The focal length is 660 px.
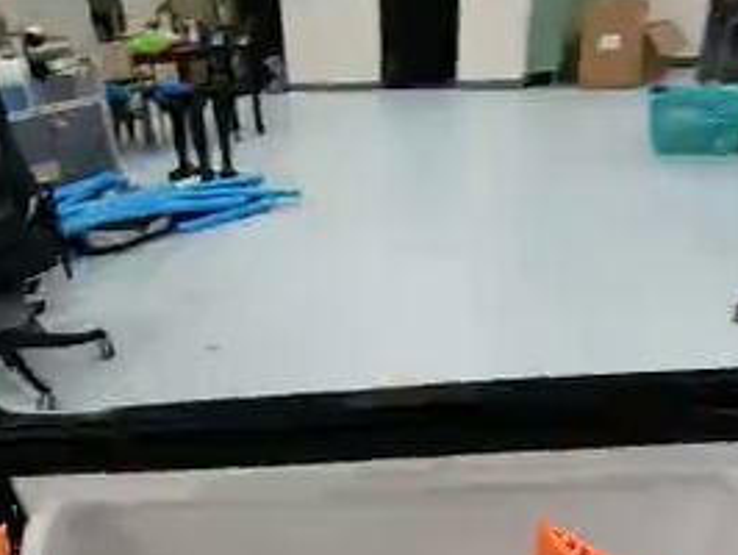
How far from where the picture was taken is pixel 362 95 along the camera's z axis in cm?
748.4

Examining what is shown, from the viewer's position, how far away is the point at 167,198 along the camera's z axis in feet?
11.21

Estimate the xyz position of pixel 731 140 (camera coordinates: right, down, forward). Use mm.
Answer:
(1881, -681, 4001)

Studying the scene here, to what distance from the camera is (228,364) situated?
6.536 ft

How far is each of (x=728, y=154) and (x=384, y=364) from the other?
289.6cm

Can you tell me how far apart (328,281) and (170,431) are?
7.625 ft

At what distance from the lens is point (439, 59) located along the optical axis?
7.00m

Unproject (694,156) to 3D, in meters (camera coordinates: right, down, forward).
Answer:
(1.719, -0.604, 4.023)

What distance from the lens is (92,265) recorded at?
2.96 metres

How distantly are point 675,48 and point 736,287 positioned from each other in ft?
15.01

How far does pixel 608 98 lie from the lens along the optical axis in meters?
5.94

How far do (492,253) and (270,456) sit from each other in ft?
8.45

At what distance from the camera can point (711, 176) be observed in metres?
3.65

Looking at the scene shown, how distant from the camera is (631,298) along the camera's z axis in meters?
2.36

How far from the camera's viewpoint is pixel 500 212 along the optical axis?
3.34 metres

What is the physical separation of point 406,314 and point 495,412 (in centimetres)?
199.9

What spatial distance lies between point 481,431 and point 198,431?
0.435ft

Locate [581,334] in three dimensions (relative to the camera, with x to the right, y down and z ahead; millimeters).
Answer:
(635, 187, 2128)
